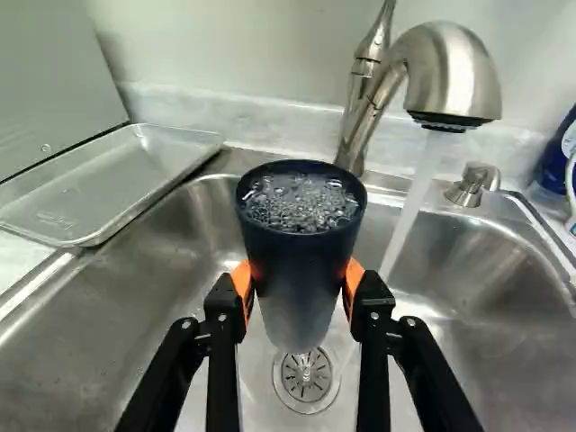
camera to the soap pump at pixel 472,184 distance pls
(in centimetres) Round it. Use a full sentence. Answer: The soap pump at pixel 472,184 is at a depth of 33 centimetres.
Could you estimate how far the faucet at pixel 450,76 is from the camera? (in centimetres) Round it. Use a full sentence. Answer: The faucet at pixel 450,76 has a depth from the camera of 12 centimetres.
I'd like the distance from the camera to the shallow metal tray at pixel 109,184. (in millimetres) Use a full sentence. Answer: The range from the camera to the shallow metal tray at pixel 109,184 is 353 millimetres.
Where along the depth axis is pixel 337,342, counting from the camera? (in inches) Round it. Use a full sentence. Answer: Measured from the camera, pixel 337,342 is 16 inches away.
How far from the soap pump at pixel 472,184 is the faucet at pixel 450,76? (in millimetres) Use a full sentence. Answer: distance from the faucet at pixel 450,76 to the soap pump at pixel 472,184 is roughly 287 millimetres
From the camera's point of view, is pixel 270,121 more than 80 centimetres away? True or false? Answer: False.
